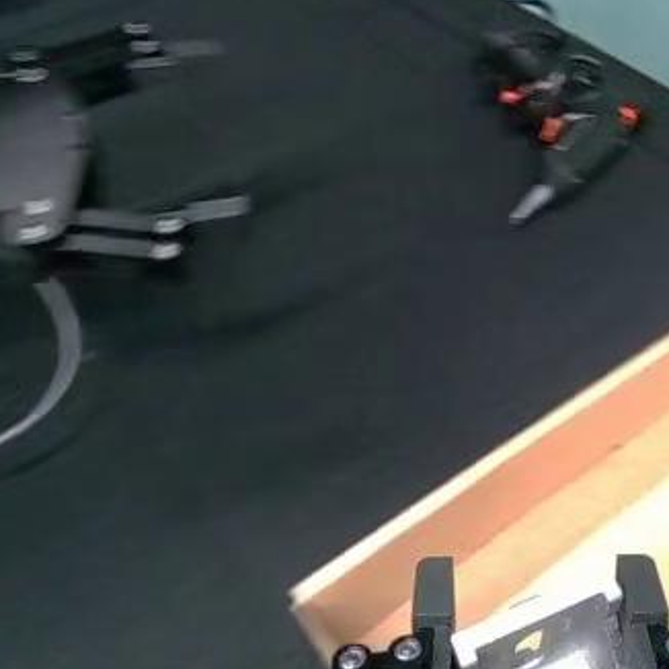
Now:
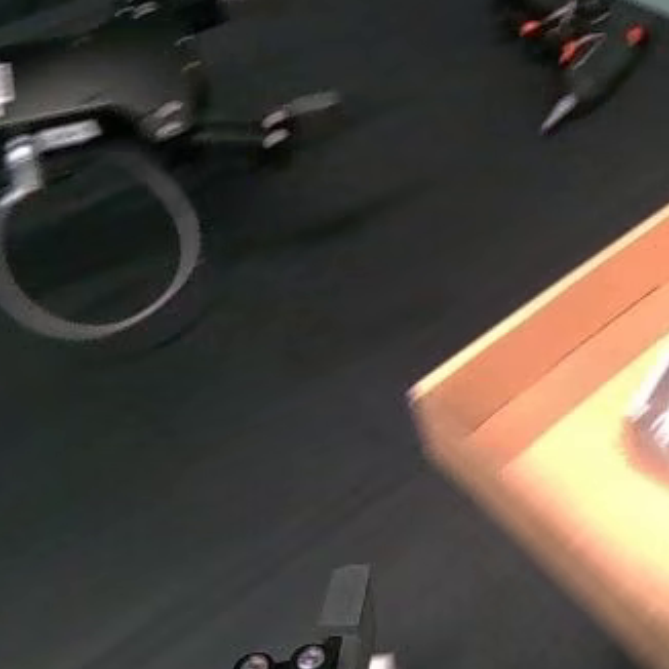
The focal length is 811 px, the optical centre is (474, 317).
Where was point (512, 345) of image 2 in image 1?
[425, 532]
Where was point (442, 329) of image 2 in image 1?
[357, 475]
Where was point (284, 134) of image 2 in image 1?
[175, 248]
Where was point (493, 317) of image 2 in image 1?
[420, 464]
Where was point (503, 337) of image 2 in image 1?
[414, 525]
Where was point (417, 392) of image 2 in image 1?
[297, 597]
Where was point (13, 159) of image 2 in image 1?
out of view
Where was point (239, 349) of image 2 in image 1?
[115, 478]
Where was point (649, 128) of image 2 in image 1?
[632, 230]
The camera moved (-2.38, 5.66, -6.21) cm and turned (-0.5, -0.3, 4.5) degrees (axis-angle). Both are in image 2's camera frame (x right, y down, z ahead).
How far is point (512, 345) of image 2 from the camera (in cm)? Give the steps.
Match in image 1: (425, 532)
Lens distortion: small
Corrected for the turn = (425, 532) rotated by (0.5, 0.3, -4.5) degrees = (446, 527)
Parallax in y = 527 - 345 = 182 px
Pixels from centre = 527 - 317 = 210 px
Depth = (focal length * move down - pixels from centre * move ahead) / parallax = (811 * 5.66 - 210 * (-6.21)) / 182 = (4590.26 - (-1304.1)) / 182 = 5894.36 / 182 = 32.4 cm
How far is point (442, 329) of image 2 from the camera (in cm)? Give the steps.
Match in image 1: (357, 475)
Lens distortion: small
Corrected for the turn = (357, 475) rotated by (0.5, 0.3, -4.5) degrees = (374, 476)
Parallax in y = 476 - 329 = 147 px
Pixels from centre = 476 - 317 = 159 px
Depth = (focal length * move down - pixels from centre * move ahead) / parallax = (811 * 5.66 - 159 * (-6.21)) / 147 = (4590.26 - (-987.39)) / 147 = 5577.65 / 147 = 37.9 cm
